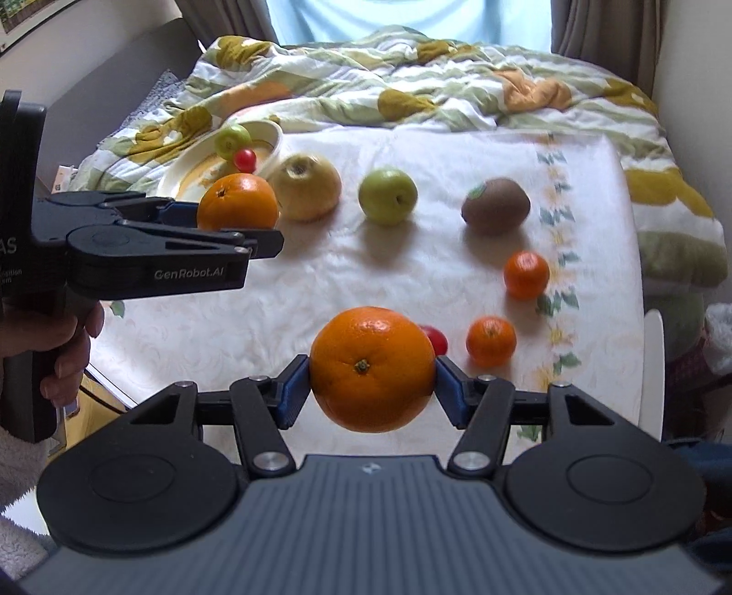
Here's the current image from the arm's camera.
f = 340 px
**Compare the depth of the green fruit at pixel (387, 193) and the small red tomato at pixel (245, 158); which is closer to the camera?**
The green fruit

**I'd like to know the width of the green fruit at pixel (387, 193).**
52 mm

**How far is it from the kiwi at pixel (497, 205) over to the cloth at pixel (425, 269)?**
81 mm

**Depth to the cloth at pixel (425, 269), please.**
283 mm

